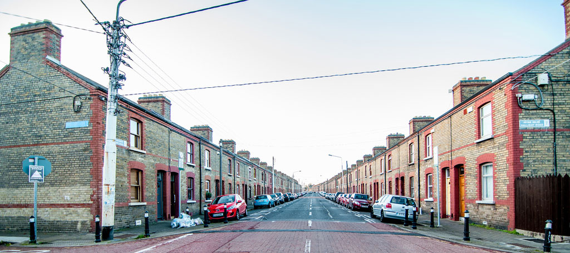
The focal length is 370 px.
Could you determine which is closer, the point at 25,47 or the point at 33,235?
the point at 33,235

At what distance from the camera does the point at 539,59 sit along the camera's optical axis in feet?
46.7

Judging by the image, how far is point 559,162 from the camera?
13.7m

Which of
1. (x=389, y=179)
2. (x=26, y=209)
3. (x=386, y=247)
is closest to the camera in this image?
(x=386, y=247)

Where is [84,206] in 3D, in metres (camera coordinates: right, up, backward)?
(-8.12, -3.23, -15.21)

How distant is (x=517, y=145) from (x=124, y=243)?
14.4 m

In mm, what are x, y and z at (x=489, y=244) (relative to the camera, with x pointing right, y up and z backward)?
(6266, -3642, -11516)

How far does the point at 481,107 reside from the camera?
1734 centimetres

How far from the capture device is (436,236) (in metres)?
13.4

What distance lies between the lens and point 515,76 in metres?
14.3

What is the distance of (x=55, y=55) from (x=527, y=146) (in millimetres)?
19985

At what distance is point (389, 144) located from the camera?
4081 centimetres

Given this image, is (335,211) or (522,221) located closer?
(522,221)

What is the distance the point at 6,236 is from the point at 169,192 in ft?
29.4

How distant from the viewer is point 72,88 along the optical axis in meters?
16.0

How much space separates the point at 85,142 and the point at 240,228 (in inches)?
290

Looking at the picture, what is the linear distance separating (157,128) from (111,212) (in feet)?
29.3

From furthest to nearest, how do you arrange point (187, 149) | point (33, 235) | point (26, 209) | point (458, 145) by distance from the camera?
point (187, 149) → point (458, 145) → point (26, 209) → point (33, 235)

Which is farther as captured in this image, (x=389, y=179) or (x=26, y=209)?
(x=389, y=179)

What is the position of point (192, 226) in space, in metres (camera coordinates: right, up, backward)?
(-4.51, -4.90, -18.34)

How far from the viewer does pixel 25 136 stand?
16.4 metres

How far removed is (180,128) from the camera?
2505cm

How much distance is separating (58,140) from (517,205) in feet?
60.5
